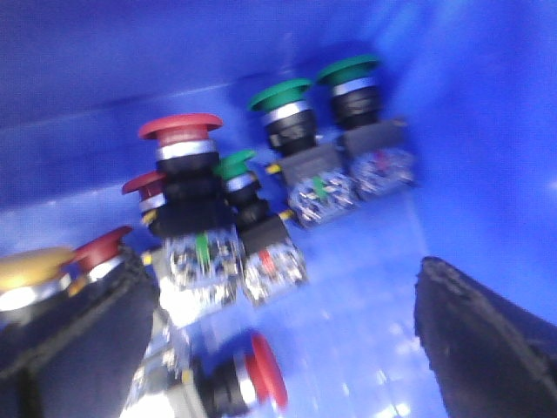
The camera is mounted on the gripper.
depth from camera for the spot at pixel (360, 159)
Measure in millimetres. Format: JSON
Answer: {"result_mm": 234}
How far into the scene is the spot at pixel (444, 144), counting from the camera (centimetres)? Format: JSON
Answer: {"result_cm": 22.0}
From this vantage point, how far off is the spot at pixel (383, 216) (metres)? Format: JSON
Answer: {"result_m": 0.262}
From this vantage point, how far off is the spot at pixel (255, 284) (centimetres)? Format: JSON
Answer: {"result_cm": 22.1}
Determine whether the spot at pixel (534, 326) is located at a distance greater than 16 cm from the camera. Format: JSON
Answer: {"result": false}
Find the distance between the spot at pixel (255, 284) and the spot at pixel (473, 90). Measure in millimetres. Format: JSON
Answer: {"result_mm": 139}
